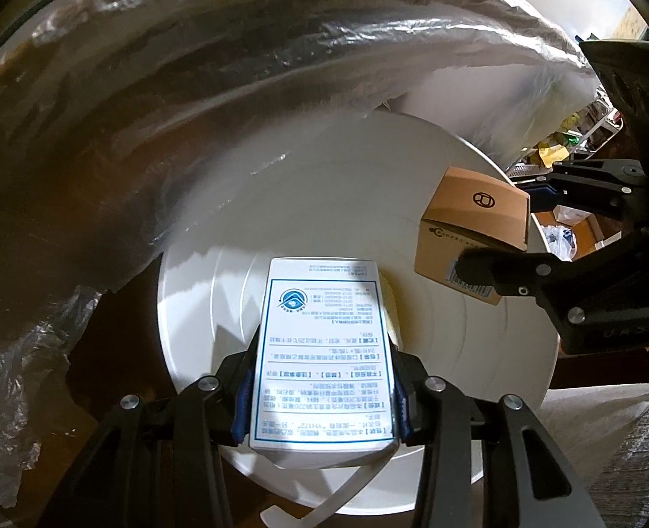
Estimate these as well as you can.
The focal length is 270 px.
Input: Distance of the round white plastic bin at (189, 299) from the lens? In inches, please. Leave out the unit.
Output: 5.5
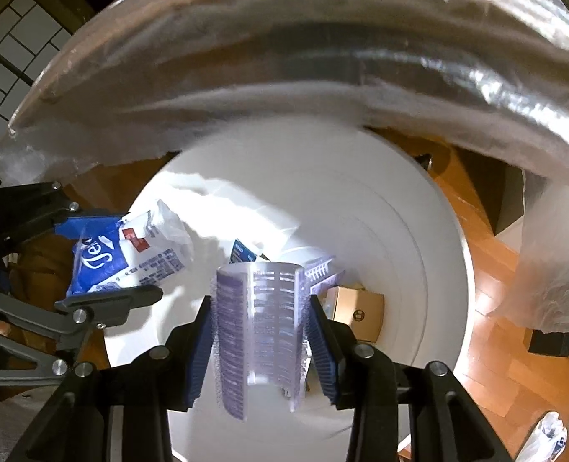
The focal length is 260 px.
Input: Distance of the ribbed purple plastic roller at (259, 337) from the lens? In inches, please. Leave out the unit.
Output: 3.8
